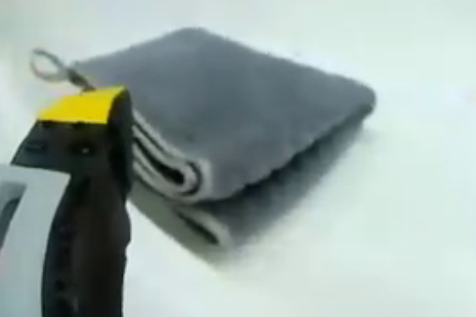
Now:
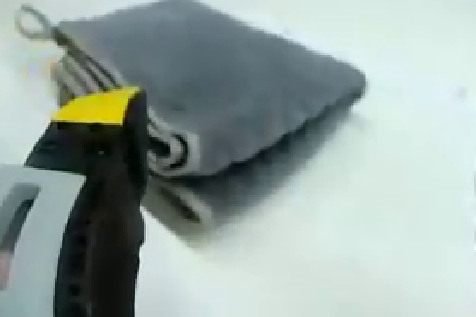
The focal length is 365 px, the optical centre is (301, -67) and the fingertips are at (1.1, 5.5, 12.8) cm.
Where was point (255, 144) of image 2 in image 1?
[267, 165]
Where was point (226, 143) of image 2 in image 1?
[239, 166]
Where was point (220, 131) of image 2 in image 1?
[231, 155]
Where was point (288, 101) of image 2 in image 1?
[295, 123]
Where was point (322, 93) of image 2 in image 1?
[332, 112]
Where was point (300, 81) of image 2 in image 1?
[310, 102]
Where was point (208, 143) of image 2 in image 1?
[220, 168]
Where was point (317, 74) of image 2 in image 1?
[326, 94]
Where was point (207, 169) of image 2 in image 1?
[221, 192]
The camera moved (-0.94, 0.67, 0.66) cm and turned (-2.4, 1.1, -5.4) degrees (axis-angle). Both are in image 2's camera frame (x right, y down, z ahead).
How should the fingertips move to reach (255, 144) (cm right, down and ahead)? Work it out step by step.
In image 1: (267, 165)
Lens distortion: too large to triangulate
Estimated depth ≈ 14.8 cm
Right of the camera ≈ -2.1 cm
Down from the camera ≈ 9.8 cm
Offset = (right, down, depth) − fingertips = (-2.1, 9.8, 14.8) − (1.1, 5.5, 12.8) = (-3.2, 4.3, 2.0) cm
Between the fingers? no
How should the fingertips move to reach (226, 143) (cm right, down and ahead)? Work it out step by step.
In image 1: (239, 166)
Lens distortion: too large to triangulate
Estimated depth ≈ 13.9 cm
Right of the camera ≈ -3.3 cm
Down from the camera ≈ 9.2 cm
Offset = (right, down, depth) − fingertips = (-3.3, 9.2, 13.9) − (1.1, 5.5, 12.8) = (-4.4, 3.7, 1.1) cm
Between the fingers? no
